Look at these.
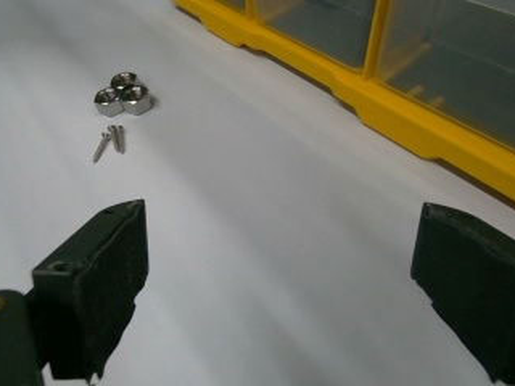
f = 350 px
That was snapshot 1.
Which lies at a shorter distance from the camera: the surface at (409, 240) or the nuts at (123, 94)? the surface at (409, 240)
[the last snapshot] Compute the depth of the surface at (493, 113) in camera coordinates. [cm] 18.6 centimeters
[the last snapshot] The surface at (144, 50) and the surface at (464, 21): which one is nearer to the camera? the surface at (464, 21)
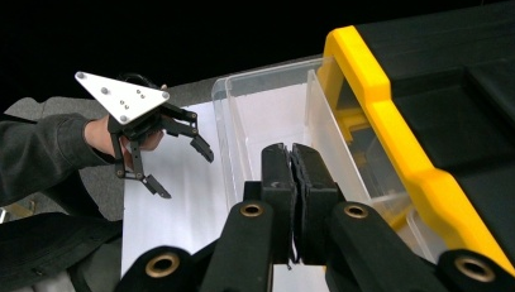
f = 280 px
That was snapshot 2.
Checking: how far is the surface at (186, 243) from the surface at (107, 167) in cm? 96.6 centimeters
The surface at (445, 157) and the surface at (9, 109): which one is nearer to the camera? the surface at (445, 157)
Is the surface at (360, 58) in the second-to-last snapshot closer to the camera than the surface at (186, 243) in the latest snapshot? yes
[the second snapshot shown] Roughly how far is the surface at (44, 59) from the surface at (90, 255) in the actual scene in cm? 89.8 centimeters
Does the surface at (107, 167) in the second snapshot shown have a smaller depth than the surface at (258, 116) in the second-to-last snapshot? no
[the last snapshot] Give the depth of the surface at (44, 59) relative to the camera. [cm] 103.4 centimeters
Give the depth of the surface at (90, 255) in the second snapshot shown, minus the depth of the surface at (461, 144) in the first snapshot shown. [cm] 30.1 centimeters
